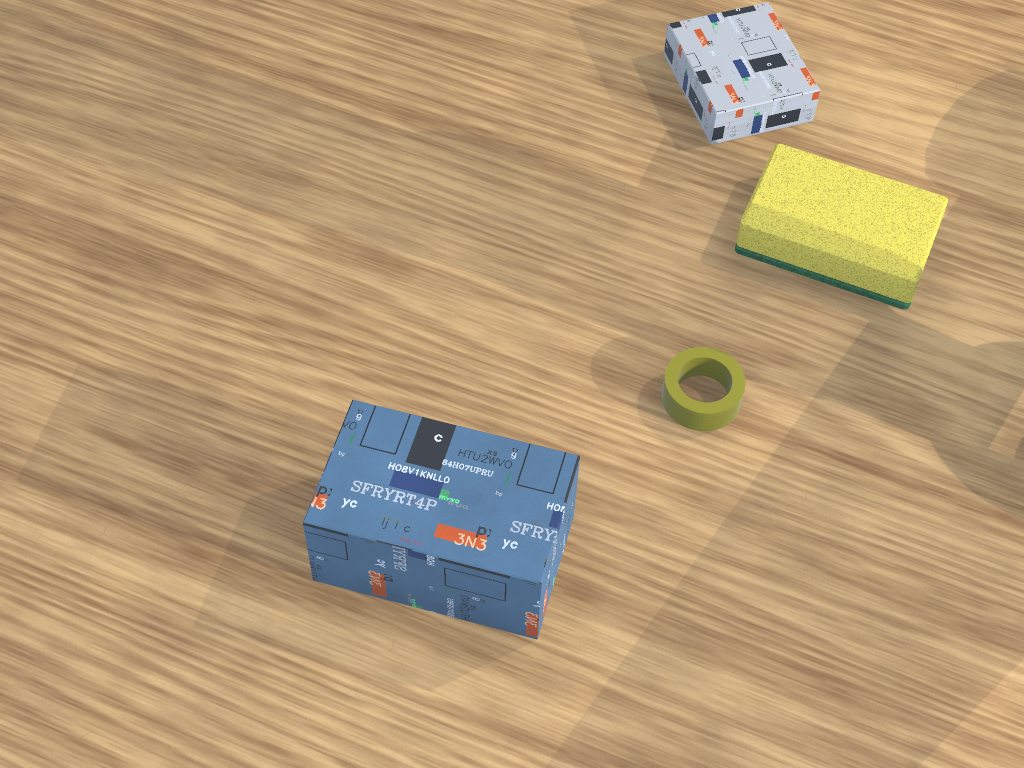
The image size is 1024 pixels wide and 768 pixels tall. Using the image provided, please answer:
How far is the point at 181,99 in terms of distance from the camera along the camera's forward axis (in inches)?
42.96

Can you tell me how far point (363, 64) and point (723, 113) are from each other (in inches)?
9.84

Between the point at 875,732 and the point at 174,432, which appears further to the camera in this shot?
the point at 174,432

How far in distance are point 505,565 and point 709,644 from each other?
0.426 feet

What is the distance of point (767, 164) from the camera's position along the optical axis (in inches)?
40.49

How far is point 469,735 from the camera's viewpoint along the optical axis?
33.14 inches

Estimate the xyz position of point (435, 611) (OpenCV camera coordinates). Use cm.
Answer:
(-4.1, 12.3, 87.9)

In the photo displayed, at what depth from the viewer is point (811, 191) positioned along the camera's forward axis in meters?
1.015

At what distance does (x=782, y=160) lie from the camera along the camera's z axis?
102.9 cm

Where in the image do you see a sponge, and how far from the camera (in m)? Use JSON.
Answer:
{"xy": [840, 225], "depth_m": 1.000}

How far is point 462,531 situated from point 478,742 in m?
0.110

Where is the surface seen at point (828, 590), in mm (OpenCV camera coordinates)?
(174, 114, 893)

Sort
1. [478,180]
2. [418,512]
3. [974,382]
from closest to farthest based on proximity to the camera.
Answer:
[418,512]
[974,382]
[478,180]

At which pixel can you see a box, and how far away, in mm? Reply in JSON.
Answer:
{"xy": [442, 518], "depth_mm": 838}

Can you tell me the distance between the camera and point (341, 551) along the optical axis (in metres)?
0.851

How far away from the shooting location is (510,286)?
100.7 centimetres

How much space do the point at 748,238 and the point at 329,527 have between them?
340 mm

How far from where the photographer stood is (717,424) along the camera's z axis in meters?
0.946

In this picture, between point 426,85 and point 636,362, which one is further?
point 426,85
